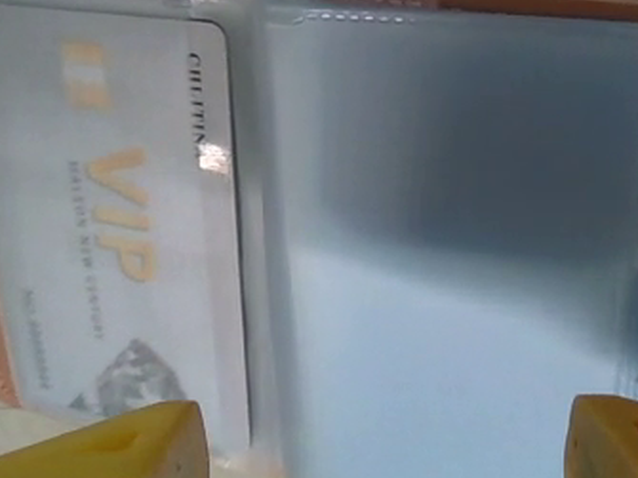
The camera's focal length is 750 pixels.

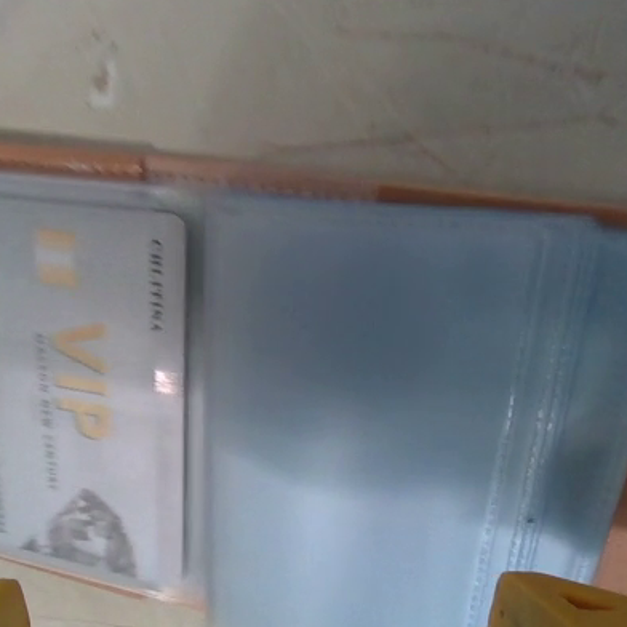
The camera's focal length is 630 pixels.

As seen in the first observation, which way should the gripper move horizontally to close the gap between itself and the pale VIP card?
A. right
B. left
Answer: B
